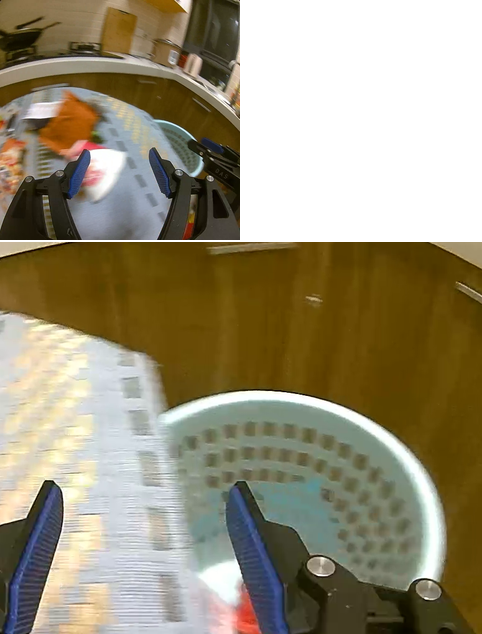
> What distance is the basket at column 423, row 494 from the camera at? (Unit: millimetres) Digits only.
290
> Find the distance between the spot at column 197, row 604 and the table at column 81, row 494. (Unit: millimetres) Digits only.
87
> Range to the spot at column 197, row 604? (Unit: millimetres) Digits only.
180
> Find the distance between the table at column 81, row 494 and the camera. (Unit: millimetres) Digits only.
197
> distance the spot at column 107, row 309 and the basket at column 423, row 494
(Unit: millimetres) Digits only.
445
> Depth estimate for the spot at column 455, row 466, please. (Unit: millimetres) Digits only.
577
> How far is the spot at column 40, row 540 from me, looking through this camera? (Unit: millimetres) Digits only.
85
